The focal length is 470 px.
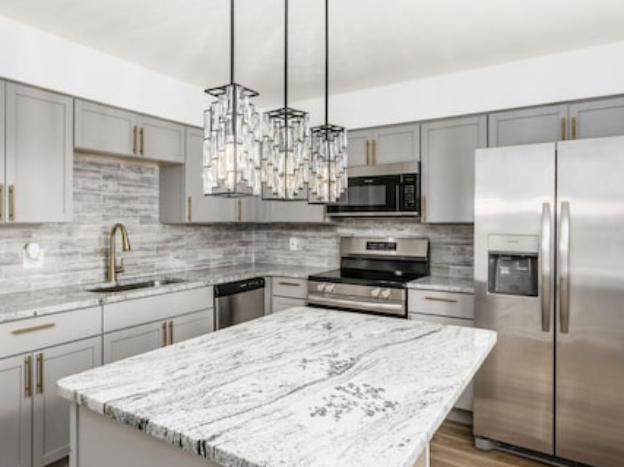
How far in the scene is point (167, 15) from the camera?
238 centimetres

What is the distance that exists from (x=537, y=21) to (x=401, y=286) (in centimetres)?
183

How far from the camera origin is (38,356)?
2.36m

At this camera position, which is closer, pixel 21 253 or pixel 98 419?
pixel 98 419

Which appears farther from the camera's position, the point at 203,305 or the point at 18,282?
the point at 203,305

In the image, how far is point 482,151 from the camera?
113 inches

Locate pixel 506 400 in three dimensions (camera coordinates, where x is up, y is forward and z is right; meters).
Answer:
(-0.97, 2.87, 1.13)

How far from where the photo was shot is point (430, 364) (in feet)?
5.47

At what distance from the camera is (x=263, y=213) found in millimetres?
4391

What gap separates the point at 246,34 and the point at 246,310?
6.98 ft

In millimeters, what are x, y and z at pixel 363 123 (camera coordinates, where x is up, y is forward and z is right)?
(908, 3820, 412)

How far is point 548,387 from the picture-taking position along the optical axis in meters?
2.74

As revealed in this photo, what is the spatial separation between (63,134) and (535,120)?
3.02 metres

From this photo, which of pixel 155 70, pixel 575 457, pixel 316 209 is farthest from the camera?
pixel 316 209

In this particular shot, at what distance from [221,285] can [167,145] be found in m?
1.13

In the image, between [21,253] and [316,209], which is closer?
[21,253]

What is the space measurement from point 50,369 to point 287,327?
1323 millimetres

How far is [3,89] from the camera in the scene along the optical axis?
7.87ft

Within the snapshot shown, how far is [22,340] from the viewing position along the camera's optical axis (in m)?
2.29

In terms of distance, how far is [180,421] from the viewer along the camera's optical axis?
1.18 meters

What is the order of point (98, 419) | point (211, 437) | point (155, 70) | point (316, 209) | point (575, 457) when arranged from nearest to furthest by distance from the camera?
point (211, 437) < point (98, 419) < point (575, 457) < point (155, 70) < point (316, 209)

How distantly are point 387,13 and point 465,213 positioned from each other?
5.18 ft

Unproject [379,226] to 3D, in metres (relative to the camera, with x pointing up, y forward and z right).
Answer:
(0.06, 4.09, 0.57)
